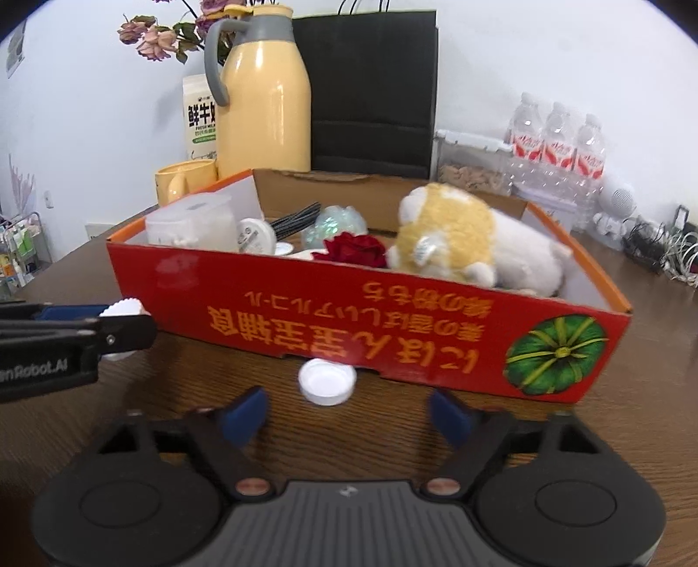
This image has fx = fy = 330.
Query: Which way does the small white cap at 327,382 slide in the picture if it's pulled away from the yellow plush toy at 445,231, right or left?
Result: Left
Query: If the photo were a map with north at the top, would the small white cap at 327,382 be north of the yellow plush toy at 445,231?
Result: No
